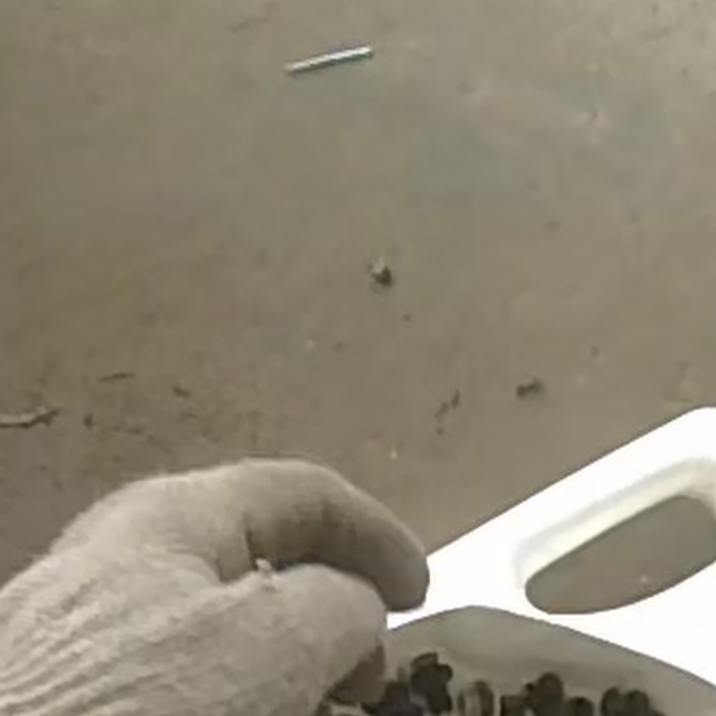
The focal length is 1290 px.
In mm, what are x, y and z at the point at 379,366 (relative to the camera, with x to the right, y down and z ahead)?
(10, 4, 631)

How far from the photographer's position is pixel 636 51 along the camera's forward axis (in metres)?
0.691

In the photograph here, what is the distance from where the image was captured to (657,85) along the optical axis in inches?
26.95

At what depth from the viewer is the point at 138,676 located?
0.262m

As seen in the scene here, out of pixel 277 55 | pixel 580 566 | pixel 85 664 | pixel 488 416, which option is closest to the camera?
pixel 85 664

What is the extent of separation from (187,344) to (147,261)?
5.0cm

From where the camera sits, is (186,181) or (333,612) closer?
(333,612)

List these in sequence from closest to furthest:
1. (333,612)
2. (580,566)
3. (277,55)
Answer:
(333,612)
(580,566)
(277,55)

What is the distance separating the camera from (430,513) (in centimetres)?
61.1

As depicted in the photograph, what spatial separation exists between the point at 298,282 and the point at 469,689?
20.6cm

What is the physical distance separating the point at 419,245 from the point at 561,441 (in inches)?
4.68

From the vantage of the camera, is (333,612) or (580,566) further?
(580,566)

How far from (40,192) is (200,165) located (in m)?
0.085

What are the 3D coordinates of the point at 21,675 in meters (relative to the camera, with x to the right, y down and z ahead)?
(-0.067, 0.063, 0.260)

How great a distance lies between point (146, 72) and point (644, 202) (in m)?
0.272

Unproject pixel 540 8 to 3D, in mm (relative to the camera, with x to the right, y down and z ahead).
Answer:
(101, -191, 699)

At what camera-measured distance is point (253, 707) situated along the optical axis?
0.269 meters

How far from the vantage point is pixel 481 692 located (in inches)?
22.41

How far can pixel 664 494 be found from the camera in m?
0.553

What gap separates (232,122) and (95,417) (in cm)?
17.3

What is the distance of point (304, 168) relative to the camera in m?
0.662

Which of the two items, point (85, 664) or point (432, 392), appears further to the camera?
point (432, 392)

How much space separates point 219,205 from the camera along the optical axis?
653 millimetres
